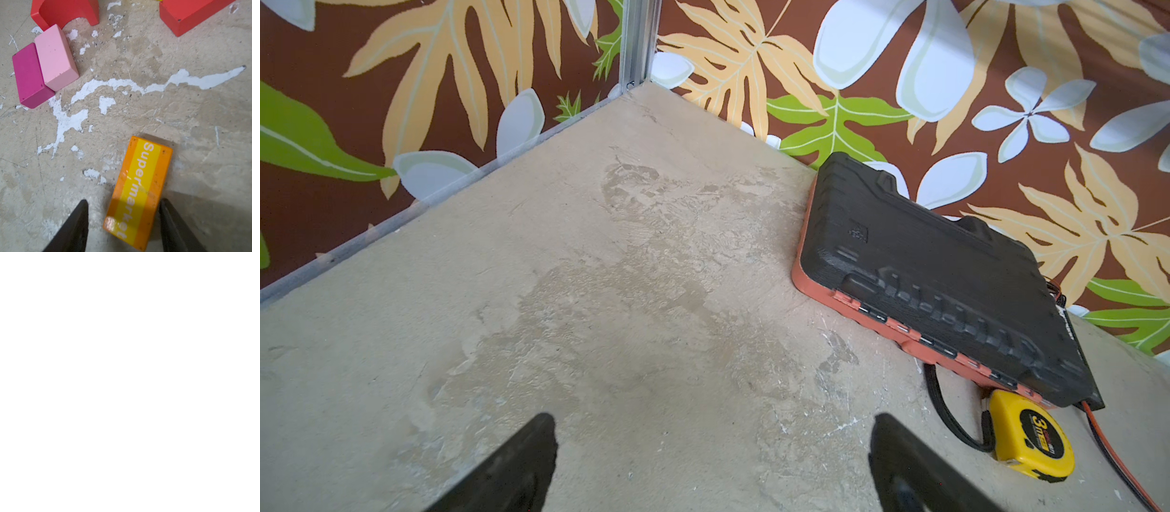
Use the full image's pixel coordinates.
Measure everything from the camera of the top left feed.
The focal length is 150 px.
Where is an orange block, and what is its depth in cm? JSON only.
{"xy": [138, 193], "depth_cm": 9.1}
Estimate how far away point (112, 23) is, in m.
0.155
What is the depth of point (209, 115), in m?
0.106
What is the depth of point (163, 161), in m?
0.092
